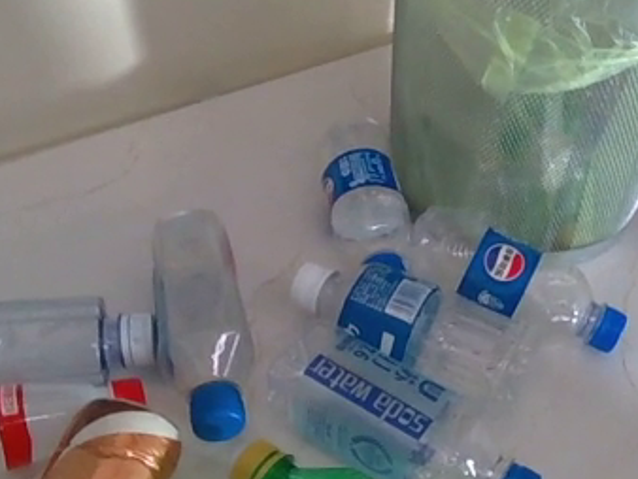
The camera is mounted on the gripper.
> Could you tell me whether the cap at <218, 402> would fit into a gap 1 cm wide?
No
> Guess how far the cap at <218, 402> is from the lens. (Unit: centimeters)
41.2 cm or so.
